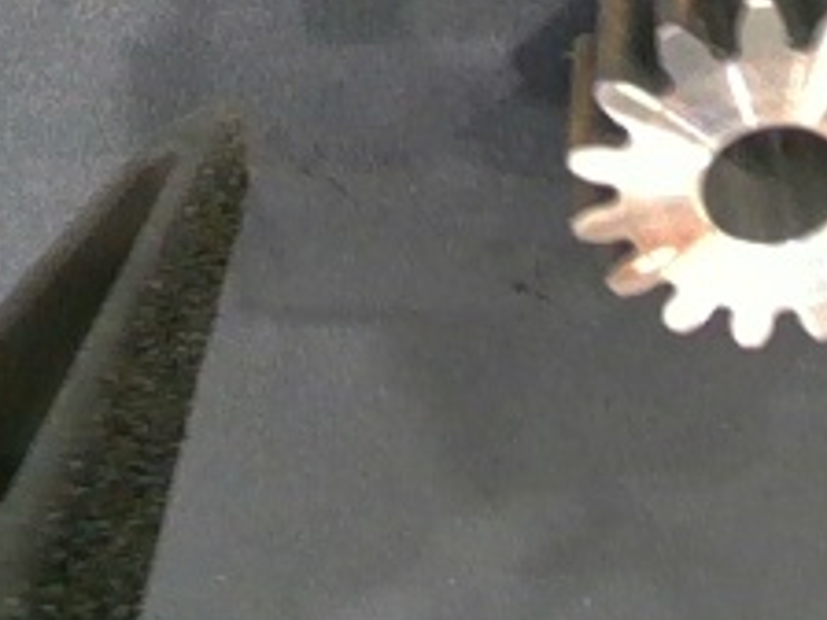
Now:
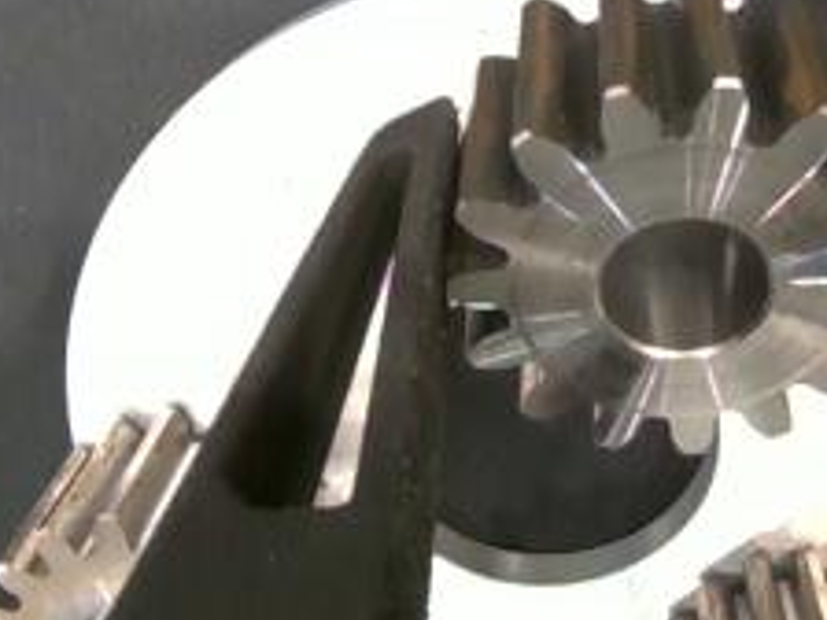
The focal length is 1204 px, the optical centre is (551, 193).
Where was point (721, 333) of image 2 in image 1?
moved
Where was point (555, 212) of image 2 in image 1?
moved
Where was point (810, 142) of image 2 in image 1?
moved
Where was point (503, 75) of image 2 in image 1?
on the gripper
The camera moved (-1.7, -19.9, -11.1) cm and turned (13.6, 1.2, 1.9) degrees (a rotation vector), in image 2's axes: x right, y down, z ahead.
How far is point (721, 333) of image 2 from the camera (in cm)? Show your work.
In image 1: it moved, so can't triangulate
Depth ≈ 10.6 cm
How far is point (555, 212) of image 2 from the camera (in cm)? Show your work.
In image 1: it moved, so can't triangulate
Depth ≈ 10.2 cm
